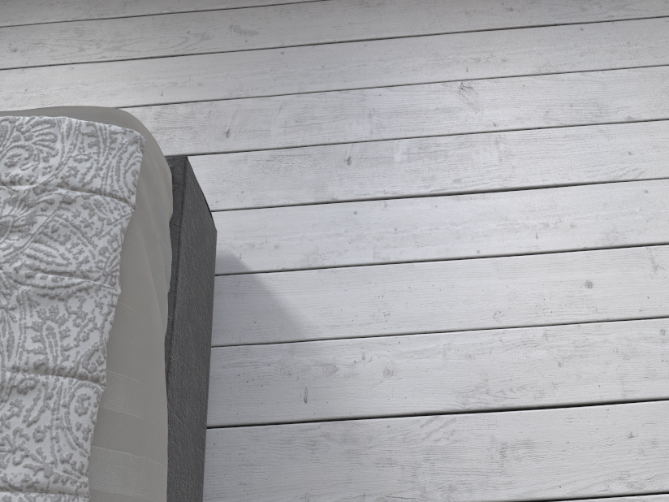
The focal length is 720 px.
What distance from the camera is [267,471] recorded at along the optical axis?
1.38m

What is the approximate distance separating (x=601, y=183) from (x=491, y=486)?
0.76 meters

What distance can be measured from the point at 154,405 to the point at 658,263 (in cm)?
111

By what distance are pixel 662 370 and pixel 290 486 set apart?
2.52 ft

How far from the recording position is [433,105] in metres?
1.82

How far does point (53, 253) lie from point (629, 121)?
1.38m

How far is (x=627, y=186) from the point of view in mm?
1654

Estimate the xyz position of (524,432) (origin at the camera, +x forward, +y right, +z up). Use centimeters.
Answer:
(139, 37, -35)

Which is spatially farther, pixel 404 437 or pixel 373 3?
pixel 373 3

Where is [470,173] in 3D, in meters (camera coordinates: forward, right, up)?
(1.70, 0.32, 0.18)

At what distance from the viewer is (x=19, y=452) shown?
2.75 ft

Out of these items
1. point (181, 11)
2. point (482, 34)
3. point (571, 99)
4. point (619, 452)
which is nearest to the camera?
point (619, 452)

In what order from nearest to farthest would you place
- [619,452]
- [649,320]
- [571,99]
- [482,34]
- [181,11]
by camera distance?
[619,452] < [649,320] < [571,99] < [482,34] < [181,11]

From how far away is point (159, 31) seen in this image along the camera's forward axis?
6.65 ft

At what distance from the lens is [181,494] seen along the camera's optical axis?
119 cm

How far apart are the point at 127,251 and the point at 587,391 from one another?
3.02 ft

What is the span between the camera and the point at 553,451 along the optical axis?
1.36 metres

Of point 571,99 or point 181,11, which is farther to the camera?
point 181,11

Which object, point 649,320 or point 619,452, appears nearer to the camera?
point 619,452

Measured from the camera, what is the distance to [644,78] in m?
1.81

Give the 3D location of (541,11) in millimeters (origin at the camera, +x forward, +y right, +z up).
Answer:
(1957, 562, 650)

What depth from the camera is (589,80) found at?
1.82 meters

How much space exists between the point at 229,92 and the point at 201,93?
0.24 feet
